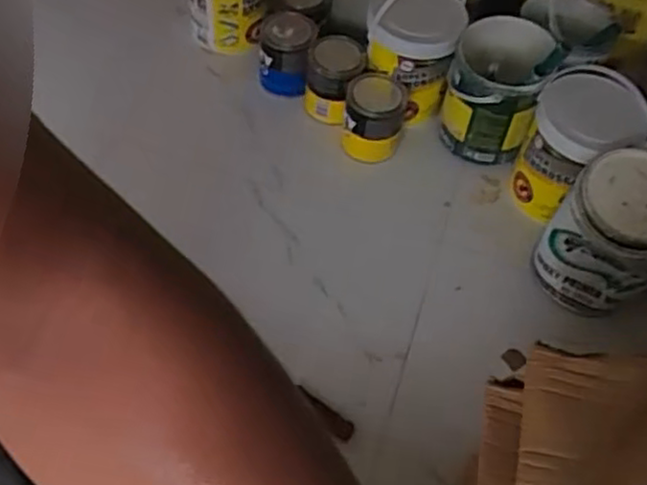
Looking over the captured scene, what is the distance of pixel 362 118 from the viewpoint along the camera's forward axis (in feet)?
3.892

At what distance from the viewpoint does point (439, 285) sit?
1157mm

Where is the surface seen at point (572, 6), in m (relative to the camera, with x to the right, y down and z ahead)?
(0.457, -0.433, 1.279)

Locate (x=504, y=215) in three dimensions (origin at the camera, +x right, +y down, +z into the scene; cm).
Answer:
(31.0, -4.7, 121.8)

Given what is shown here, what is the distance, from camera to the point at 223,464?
25.2cm

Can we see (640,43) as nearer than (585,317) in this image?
No

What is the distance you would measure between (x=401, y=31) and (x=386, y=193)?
0.277m

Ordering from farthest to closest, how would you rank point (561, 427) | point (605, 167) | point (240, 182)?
1. point (240, 182)
2. point (605, 167)
3. point (561, 427)

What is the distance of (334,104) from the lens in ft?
4.216

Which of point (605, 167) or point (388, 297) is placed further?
point (388, 297)

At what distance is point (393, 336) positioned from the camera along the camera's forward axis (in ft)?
3.628

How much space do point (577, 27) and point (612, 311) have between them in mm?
560

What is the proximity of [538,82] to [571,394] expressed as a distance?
596mm

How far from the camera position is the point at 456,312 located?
1128 millimetres

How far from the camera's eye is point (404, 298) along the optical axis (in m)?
1.143

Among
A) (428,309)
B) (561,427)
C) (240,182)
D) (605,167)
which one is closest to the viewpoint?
(561,427)

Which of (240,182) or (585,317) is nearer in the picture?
(585,317)

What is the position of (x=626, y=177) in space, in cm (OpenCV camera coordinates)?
(43.1, -9.2, 100.7)

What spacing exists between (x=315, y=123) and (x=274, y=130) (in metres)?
0.080

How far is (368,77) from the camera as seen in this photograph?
123.5 centimetres

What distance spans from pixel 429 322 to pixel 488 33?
0.505m

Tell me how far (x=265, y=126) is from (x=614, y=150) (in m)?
0.630

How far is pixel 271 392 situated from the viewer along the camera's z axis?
0.263 meters
